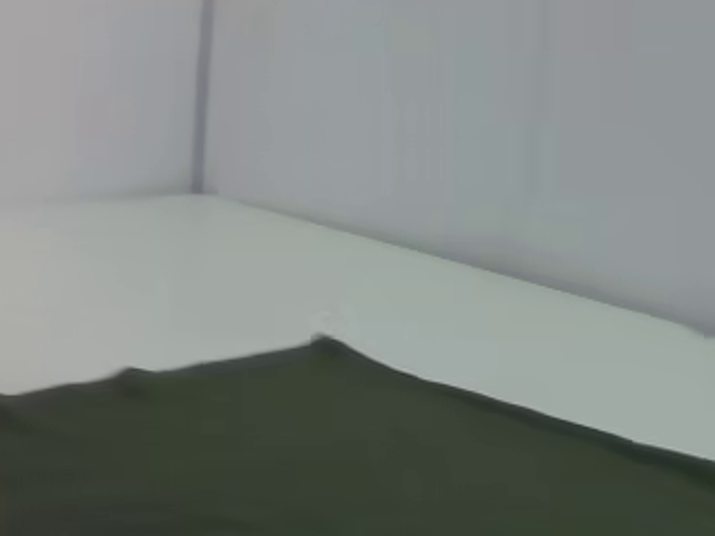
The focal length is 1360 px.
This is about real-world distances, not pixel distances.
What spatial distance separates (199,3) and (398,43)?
0.836ft

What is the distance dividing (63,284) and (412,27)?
40.1 centimetres

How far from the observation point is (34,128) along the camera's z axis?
4.068ft

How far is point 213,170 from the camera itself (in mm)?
1407

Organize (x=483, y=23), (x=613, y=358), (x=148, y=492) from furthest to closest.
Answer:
(x=483, y=23) > (x=613, y=358) > (x=148, y=492)

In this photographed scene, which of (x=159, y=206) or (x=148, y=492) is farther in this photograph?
(x=159, y=206)

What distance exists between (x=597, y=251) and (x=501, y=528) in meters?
0.530

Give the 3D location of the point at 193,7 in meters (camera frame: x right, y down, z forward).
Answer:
(-0.162, -0.257, 1.352)

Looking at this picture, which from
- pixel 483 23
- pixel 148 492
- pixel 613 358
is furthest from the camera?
pixel 483 23

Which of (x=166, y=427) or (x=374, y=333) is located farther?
(x=374, y=333)

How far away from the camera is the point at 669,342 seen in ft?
3.172

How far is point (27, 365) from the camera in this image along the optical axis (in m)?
0.769

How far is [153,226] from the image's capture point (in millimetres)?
1216

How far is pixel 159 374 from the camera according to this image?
77.3 centimetres

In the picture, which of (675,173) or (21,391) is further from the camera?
(675,173)

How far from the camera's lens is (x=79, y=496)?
1.920ft

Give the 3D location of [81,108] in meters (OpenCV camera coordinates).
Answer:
(-0.258, -0.149, 1.276)

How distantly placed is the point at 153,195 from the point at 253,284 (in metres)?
0.381

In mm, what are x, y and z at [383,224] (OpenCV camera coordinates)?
(24, -40, 1254)

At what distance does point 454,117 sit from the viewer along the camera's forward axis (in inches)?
45.98

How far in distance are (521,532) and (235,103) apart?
0.851 metres

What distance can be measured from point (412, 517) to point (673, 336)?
0.453 metres

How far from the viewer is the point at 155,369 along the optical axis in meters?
0.783
